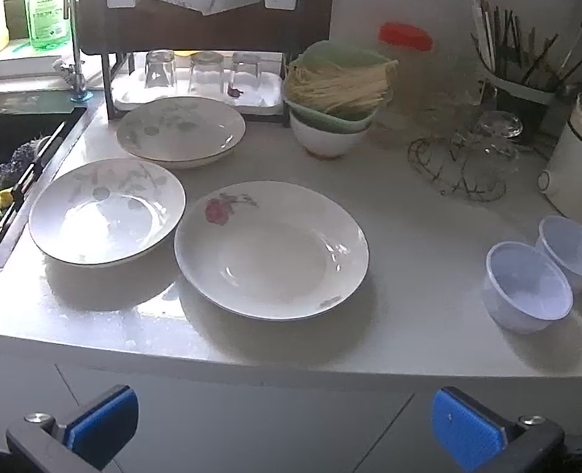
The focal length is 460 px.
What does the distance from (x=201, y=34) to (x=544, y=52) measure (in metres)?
0.54

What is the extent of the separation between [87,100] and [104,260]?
1.391 feet

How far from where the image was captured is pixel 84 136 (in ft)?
2.15

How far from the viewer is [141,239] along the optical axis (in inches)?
19.68

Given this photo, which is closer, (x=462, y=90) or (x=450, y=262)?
(x=450, y=262)

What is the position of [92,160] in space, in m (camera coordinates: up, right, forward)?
(0.113, -0.279, 0.612)

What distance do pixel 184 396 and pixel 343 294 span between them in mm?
200

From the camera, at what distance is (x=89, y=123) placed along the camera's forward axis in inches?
26.93

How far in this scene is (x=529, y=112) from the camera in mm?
732

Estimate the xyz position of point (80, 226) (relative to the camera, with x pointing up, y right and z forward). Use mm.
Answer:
(17, -248, 512)

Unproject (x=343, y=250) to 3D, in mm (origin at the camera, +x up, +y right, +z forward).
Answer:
(-15, 56, 505)

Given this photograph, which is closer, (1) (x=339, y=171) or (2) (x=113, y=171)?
(2) (x=113, y=171)

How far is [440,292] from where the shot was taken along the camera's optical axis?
19.87 inches

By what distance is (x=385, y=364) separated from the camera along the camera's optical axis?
0.43 meters

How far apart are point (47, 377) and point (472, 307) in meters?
0.48

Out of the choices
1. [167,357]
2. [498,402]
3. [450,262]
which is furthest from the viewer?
[450,262]

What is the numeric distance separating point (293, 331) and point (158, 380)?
0.15 m

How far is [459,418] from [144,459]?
62.9cm

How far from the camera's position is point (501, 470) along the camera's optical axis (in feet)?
0.23

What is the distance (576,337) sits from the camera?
0.48 metres

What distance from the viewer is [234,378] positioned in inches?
16.83

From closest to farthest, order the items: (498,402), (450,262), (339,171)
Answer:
(498,402), (450,262), (339,171)

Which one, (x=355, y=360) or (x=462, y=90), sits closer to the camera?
(x=355, y=360)
